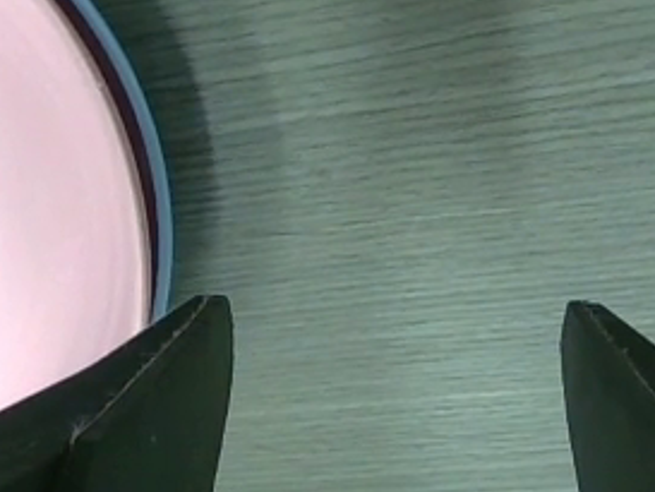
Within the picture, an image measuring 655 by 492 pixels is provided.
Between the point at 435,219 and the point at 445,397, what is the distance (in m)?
0.052

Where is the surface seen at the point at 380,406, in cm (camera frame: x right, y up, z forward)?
(1.5, -4.5, 26.8)

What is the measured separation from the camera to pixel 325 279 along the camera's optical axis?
260mm

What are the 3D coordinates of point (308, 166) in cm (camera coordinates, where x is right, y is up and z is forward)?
(-0.5, 2.1, 25.1)

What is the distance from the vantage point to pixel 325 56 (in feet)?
0.787

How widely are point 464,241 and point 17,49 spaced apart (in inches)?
4.87

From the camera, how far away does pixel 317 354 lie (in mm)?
267

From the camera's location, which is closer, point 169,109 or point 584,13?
point 584,13

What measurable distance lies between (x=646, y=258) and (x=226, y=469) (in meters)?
0.138

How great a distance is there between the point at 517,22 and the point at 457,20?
1.5 centimetres

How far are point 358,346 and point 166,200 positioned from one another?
6.9cm

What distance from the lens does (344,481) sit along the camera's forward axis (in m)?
0.279

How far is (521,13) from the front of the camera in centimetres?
22.4

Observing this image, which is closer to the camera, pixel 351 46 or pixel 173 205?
pixel 351 46

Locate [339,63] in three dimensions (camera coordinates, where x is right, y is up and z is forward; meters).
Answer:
(0.003, 0.047, 0.240)

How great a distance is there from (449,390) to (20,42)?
14.5 centimetres

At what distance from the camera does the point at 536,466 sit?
10.32 inches

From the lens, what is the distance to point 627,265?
0.779 ft

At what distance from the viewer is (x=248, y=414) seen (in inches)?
10.99

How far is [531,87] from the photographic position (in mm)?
229
